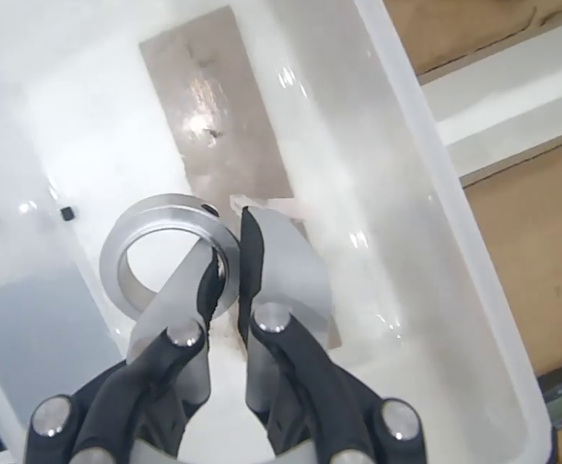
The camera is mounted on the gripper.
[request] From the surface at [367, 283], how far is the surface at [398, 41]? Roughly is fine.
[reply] 14 cm
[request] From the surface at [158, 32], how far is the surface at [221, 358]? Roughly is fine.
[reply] 21 cm
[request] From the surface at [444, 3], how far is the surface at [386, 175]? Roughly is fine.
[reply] 10 cm
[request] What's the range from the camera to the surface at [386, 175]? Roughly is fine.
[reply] 21 cm
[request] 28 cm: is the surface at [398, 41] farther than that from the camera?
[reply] Nope
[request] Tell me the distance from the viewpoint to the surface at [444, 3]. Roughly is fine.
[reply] 20 cm
